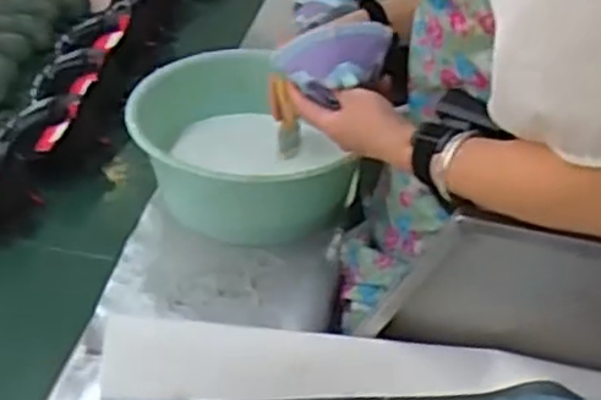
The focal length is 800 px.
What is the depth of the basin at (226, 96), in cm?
103.3
